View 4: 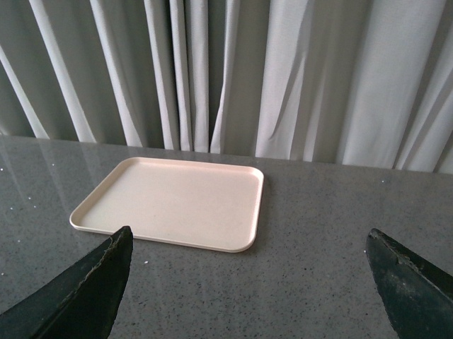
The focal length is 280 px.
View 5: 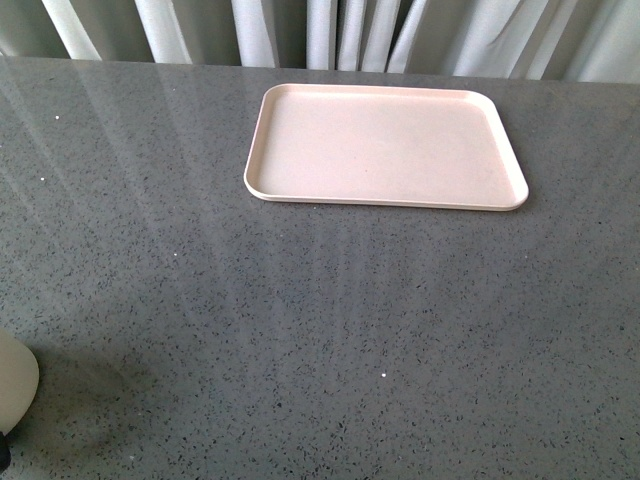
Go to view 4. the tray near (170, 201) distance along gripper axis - 33.7 centimeters
